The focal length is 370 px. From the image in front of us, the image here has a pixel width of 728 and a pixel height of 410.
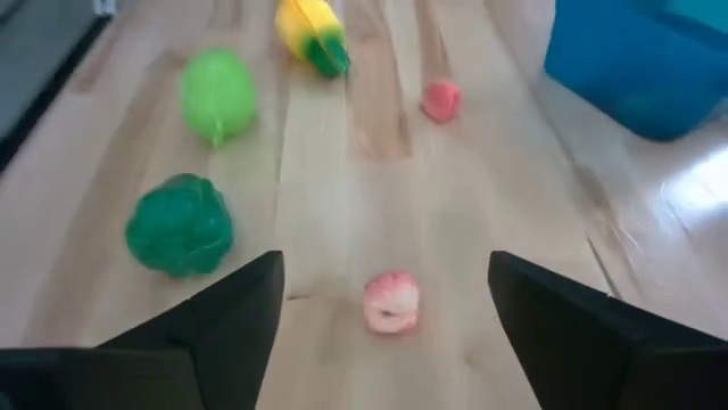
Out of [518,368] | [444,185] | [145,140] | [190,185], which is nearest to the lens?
[518,368]

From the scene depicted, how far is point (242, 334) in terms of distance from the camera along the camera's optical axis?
75mm

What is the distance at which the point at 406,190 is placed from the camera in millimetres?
226

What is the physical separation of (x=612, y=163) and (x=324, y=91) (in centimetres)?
20.5

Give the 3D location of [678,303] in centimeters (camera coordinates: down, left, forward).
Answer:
(4.9, -15.5, 17.9)

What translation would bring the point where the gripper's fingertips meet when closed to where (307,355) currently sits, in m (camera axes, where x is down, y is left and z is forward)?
(0.052, 0.036, 0.062)

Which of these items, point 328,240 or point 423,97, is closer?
point 328,240

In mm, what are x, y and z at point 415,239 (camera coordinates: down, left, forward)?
(20, -30, 206)

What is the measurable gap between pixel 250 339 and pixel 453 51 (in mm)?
299

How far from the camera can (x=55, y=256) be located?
205 millimetres

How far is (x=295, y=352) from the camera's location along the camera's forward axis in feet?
0.564

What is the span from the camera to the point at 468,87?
0.931 ft

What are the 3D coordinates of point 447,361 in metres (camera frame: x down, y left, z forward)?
(0.072, -0.039, 0.168)

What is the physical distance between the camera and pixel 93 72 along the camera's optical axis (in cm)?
31.2

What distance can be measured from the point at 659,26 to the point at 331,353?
0.247 meters

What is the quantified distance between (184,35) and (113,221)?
0.207 metres

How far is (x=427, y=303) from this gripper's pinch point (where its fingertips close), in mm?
84

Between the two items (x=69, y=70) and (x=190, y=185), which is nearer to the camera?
(x=190, y=185)

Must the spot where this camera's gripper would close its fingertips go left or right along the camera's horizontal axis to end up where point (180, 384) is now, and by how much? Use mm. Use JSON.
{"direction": "left", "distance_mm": 37}

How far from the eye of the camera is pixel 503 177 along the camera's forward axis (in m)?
0.230

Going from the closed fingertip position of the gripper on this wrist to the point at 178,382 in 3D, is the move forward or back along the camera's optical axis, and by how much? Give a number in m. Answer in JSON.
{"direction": "back", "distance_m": 0.056}

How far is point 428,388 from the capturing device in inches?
6.35

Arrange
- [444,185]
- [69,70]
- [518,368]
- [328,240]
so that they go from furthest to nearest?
[69,70] > [444,185] > [328,240] > [518,368]

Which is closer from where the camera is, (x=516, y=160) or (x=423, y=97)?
(x=516, y=160)

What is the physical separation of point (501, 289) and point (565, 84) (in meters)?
0.239

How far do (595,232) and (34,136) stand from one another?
378 mm

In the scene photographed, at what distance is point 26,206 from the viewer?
227mm
